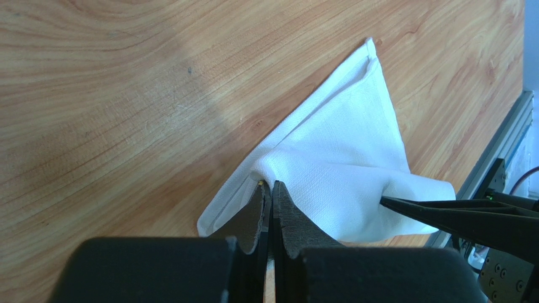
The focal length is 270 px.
| fingertip plane to the textured white cloth near (332, 152) (metres) | 0.05 |
| the textured white cloth near (332, 152) left-right relation to gripper | right |
